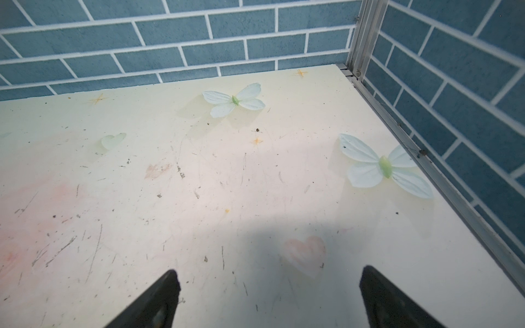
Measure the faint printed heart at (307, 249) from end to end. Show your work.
Real span: about 3.3 cm
Edges: (295, 267), (317, 236)
Span in pixels = sqrt((317 - 295)^2 + (267 - 236)^2) = 38 px
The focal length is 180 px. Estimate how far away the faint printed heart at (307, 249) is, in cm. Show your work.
Depth = focal length * real span / span in pixels = 180 * 3.3 / 38 = 15.6 cm
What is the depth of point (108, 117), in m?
0.301
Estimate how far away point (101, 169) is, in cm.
23.2
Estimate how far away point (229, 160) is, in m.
0.233
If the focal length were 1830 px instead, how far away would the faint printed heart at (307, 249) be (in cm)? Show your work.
Depth = focal length * real span / span in pixels = 1830 * 3.3 / 38 = 158.9 cm
